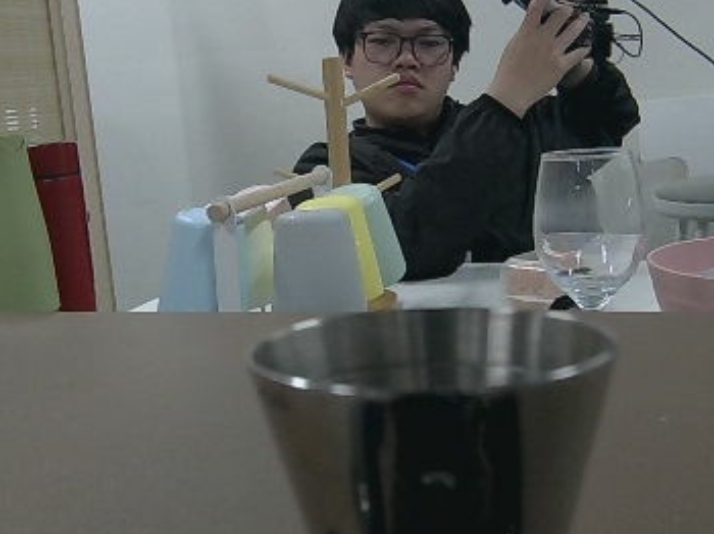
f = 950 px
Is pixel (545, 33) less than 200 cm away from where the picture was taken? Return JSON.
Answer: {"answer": true}
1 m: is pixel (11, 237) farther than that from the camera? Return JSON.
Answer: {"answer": false}
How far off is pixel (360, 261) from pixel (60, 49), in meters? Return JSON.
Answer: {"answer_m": 1.311}
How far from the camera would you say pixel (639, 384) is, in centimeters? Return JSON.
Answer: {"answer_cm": 45.1}
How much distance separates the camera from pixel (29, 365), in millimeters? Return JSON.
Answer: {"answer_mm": 574}
